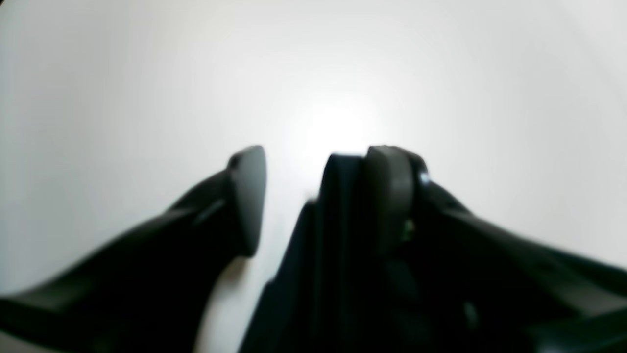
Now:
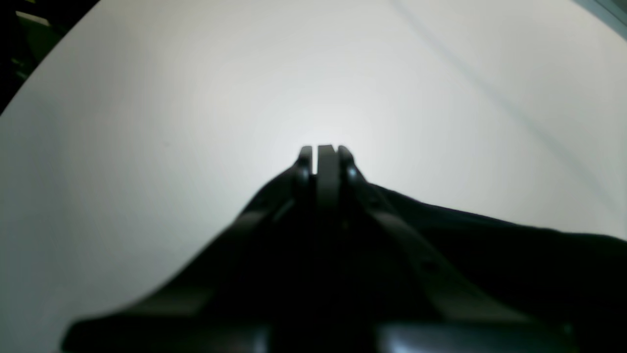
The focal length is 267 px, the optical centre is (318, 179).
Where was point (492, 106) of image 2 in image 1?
[603, 90]
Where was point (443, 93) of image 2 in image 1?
[537, 65]
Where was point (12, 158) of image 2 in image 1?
out of view
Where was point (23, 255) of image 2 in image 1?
out of view
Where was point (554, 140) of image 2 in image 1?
out of view
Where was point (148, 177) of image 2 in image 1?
[103, 165]
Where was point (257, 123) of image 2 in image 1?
[270, 91]
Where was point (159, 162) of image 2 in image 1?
[121, 142]
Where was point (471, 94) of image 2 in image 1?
[576, 70]
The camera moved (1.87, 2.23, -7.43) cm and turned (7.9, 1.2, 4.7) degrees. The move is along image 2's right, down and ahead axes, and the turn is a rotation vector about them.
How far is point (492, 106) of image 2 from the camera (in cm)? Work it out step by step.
Match in image 1: (603, 90)
Lens distortion: too large to triangulate
Depth ≈ 28.1 cm
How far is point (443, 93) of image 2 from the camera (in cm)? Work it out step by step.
Match in image 1: (537, 65)
Lens distortion: small
Corrected for the turn = (537, 65) rotated by (-7.9, -1.2, -4.7) degrees = (509, 92)
Disparity in x = 509 - 443 = 66 px
Pixels from centre = 509 - 318 = 191 px
Depth = (focal length * move right - pixels from centre * move ahead) / disparity = (267 * 1.87 - 191 * (-7.43)) / 66 = (499.29 - (-1419.13)) / 66 = 1918.42 / 66 = 29.1 cm
